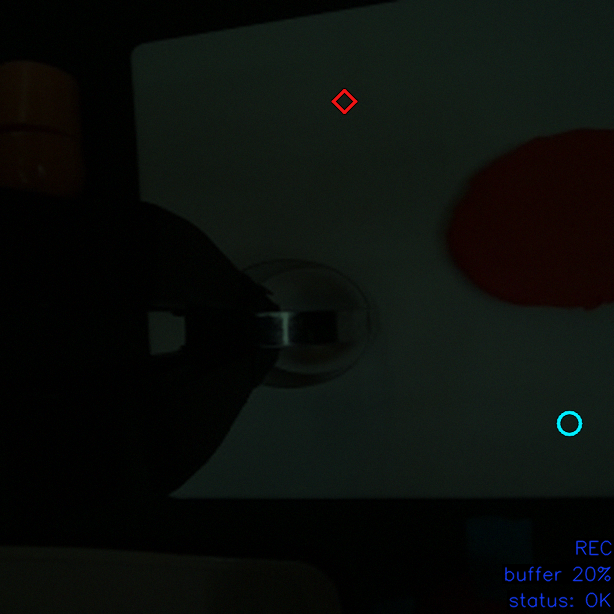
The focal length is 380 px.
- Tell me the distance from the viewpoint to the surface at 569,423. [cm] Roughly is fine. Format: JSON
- {"answer_cm": 21}
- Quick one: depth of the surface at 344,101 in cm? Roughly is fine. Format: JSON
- {"answer_cm": 22}
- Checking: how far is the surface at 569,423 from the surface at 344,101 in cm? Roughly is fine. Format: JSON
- {"answer_cm": 21}
